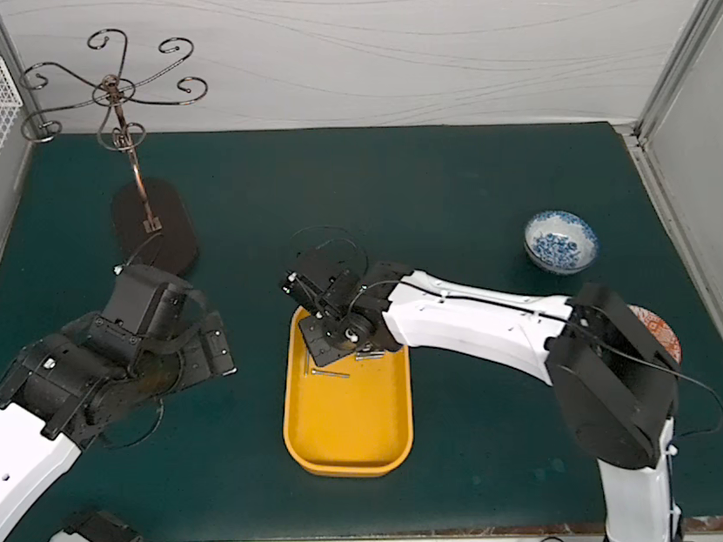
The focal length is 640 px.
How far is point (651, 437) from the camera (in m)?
0.501
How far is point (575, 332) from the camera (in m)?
0.537
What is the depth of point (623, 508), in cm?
60.1
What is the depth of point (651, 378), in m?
0.523
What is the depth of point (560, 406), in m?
0.513
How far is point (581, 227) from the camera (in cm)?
103.9
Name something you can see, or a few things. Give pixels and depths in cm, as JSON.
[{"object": "bronze hook stand", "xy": [155, 227], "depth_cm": 107.2}, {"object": "blue white patterned bowl", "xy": [562, 243], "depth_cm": 105.9}]
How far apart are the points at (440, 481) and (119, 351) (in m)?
0.500
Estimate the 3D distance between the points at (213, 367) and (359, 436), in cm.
28.9
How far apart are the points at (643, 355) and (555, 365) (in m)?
0.088
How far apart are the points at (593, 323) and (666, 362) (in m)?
0.063
